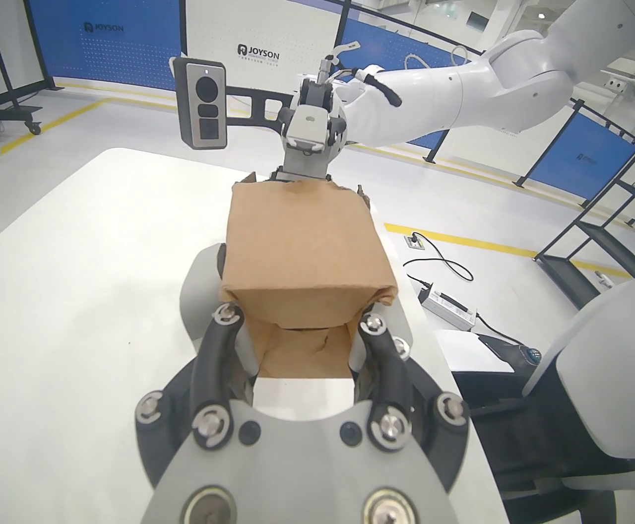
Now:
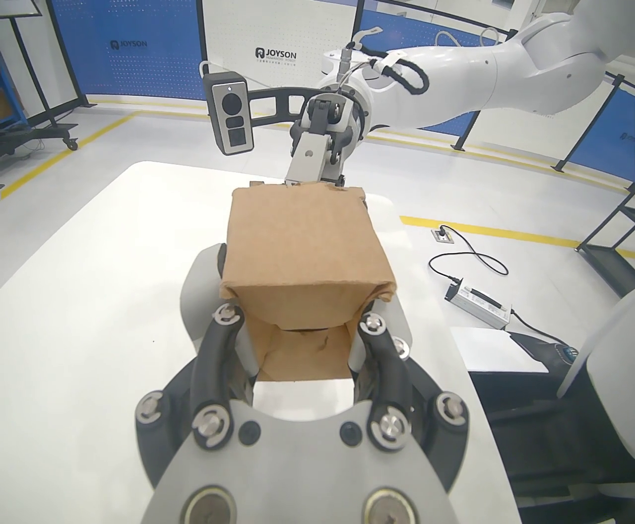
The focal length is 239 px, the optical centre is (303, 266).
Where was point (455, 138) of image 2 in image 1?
[427, 150]
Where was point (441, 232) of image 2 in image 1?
[413, 238]
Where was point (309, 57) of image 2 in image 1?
[291, 59]
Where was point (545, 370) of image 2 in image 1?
[511, 370]
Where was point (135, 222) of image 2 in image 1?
[107, 212]
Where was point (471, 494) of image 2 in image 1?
[460, 492]
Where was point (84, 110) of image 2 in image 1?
[50, 93]
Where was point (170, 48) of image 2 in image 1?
[148, 35]
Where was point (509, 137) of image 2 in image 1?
[475, 153]
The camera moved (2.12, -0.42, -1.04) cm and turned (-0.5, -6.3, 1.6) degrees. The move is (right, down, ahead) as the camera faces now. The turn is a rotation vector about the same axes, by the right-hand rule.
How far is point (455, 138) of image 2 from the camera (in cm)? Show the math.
Match in image 1: (427, 150)
Lens distortion: too large to triangulate
Estimated depth ≈ 279.4 cm
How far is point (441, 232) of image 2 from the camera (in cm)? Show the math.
Match in image 1: (413, 238)
Lens distortion: small
With the camera's turn undone = (413, 238) rotated by (0.5, 6.3, -1.6) degrees = (446, 231)
Disparity in x = 446 − 441 = 5 px, too small to triangulate
Estimated depth ≈ 159.2 cm
